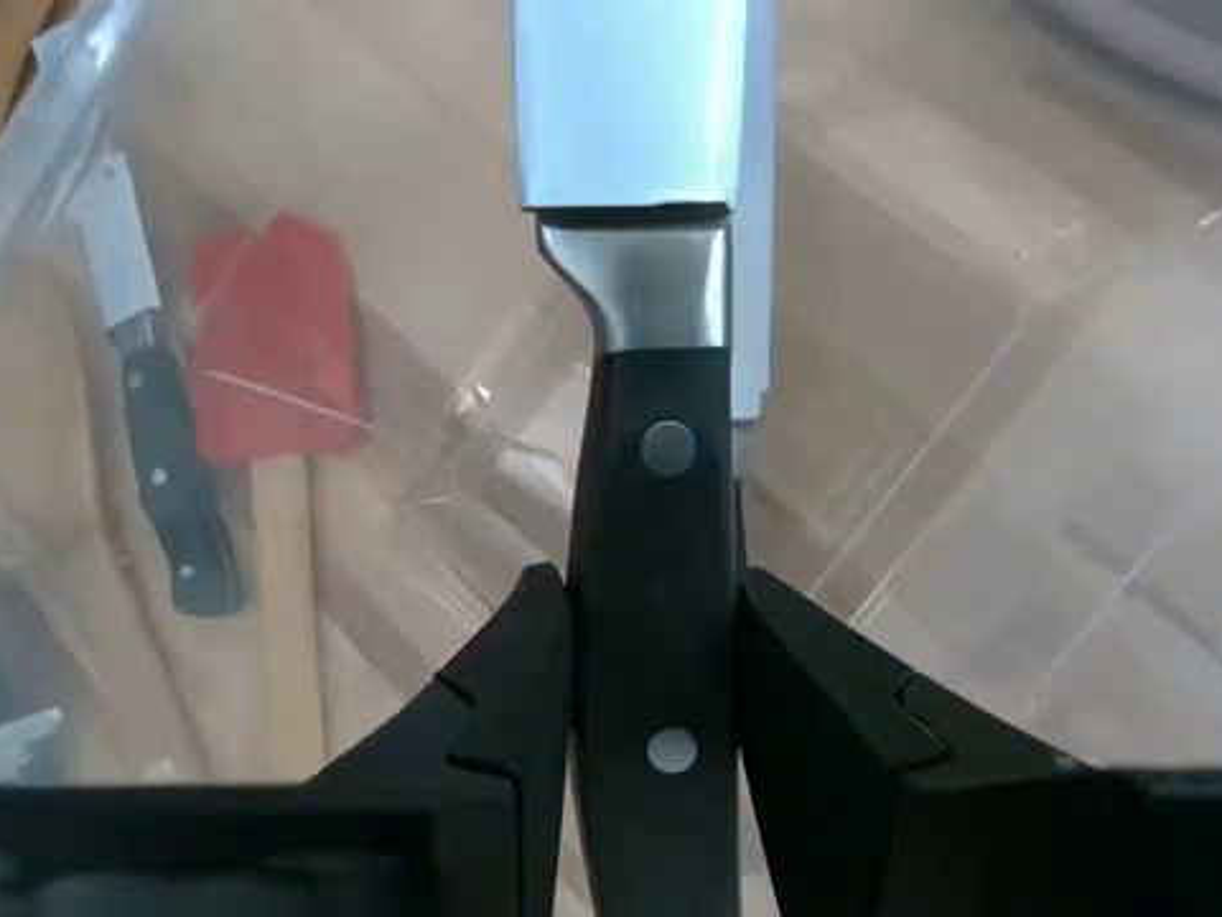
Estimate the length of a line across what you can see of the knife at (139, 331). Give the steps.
Physical size ≈ 18.2 cm
Endpoints: (97, 159), (208, 614)
Size in the image = √((208 - 97)² + (614 - 159)²) = 468 px
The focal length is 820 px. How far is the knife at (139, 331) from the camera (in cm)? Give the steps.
Depth = focal length · physical size / size in the image = 820 · 18.2 / 468 = 31.9 cm
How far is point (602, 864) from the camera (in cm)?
9.2
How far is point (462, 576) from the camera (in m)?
0.265
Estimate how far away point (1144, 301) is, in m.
0.220
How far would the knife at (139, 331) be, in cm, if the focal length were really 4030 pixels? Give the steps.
Depth = focal length · physical size / size in the image = 4030 · 18.2 / 468 = 156.7 cm
